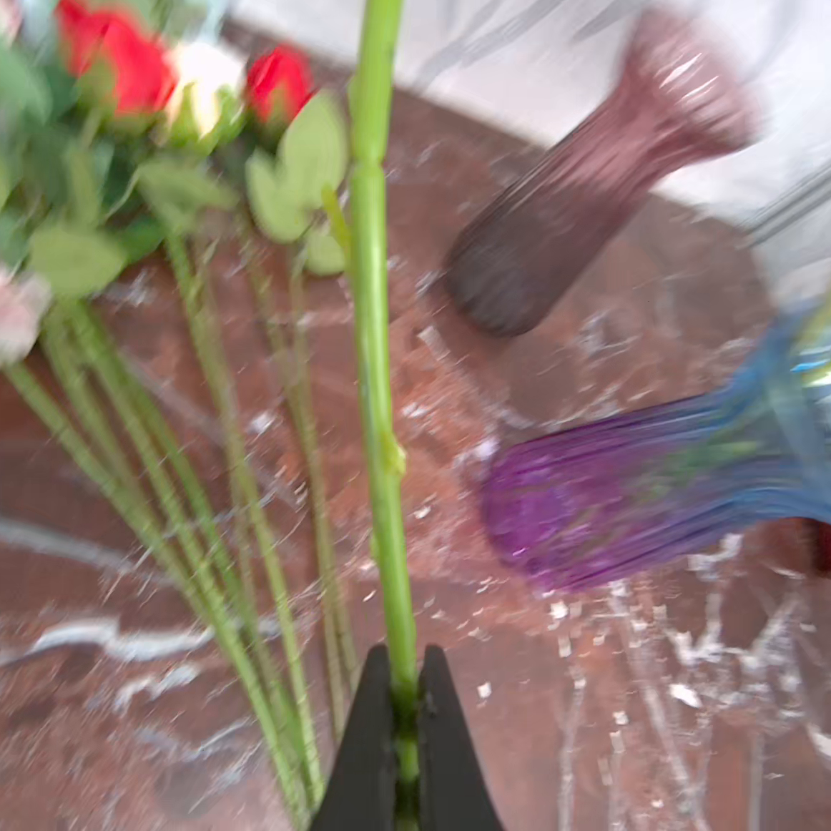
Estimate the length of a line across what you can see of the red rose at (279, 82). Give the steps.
Physical size ≈ 5.8 cm
Edges: (254, 111), (303, 56)
Size in pixels = sqrt((303 - 254)^2 + (111 - 56)^2) = 74 px
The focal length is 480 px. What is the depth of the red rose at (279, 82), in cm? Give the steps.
Distance = focal length * physical size / size in pixels = 480 * 5.8 / 74 = 37.6 cm
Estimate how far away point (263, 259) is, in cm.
35.4
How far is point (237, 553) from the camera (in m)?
0.276
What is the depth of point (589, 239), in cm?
34.4
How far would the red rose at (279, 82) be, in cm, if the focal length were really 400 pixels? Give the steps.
Distance = focal length * physical size / size in pixels = 400 * 5.8 / 74 = 31.4 cm
